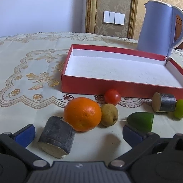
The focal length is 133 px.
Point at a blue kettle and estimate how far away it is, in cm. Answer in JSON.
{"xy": [162, 28], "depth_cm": 37.9}
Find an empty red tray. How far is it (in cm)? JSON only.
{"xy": [128, 88], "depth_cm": 21.1}
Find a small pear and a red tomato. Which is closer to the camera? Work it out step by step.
Small pear: pixel (109, 115), depth ≈ 16.4 cm
Red tomato: pixel (112, 96), depth ≈ 20.0 cm
Depths: 16.4 < 20.0
Closer to the camera: small pear
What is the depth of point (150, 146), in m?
0.072
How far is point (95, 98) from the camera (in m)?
0.221
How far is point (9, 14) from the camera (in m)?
0.741
